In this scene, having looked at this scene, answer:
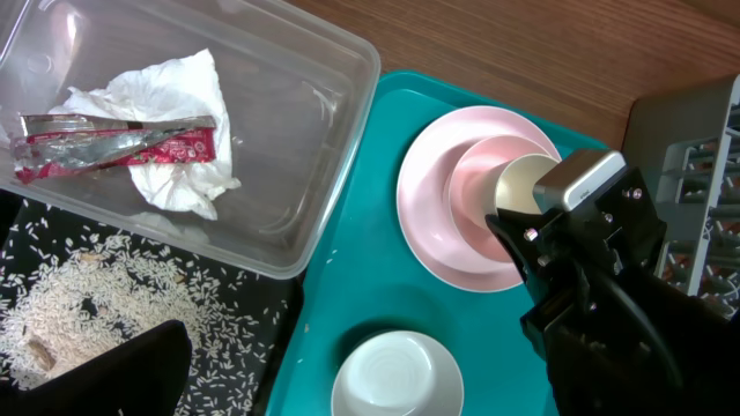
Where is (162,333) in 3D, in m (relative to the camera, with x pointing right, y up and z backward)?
(-0.047, -0.028, -0.084)

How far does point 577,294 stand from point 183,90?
338 millimetres

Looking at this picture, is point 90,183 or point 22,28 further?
point 22,28

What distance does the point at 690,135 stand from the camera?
357 millimetres

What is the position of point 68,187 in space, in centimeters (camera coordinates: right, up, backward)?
(-21.8, 1.6, -26.8)

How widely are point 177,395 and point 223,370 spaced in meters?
0.297

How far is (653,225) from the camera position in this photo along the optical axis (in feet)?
0.659

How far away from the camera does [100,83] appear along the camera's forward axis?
1.115 feet

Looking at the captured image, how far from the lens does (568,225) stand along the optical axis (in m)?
0.182

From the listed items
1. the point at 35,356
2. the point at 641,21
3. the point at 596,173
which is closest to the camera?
the point at 596,173

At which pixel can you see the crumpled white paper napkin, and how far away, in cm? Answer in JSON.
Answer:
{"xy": [175, 105], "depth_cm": 32.6}

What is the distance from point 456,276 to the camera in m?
0.378

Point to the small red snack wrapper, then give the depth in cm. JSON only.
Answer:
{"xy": [117, 143], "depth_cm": 26.4}

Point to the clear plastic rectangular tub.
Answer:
[313, 139]

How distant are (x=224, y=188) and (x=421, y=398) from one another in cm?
28.0

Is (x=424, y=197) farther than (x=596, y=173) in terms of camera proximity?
Yes

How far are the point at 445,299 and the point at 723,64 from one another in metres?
0.447

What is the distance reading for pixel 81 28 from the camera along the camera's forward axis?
0.338m

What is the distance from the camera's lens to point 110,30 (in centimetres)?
34.2

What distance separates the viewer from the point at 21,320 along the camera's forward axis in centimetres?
32.4

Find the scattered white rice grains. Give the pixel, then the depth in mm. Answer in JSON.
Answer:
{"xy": [94, 302], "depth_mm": 333}
